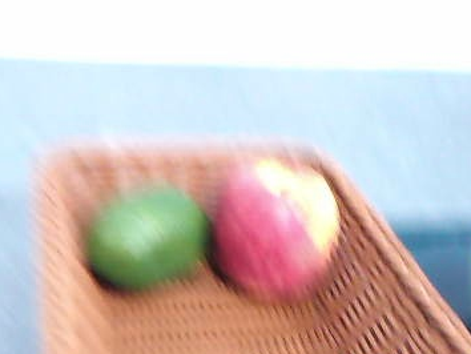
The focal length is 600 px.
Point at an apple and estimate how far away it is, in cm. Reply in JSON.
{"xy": [277, 220], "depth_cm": 32.8}
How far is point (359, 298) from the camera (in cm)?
34.3
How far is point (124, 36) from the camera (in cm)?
67.4
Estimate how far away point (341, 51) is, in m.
0.725
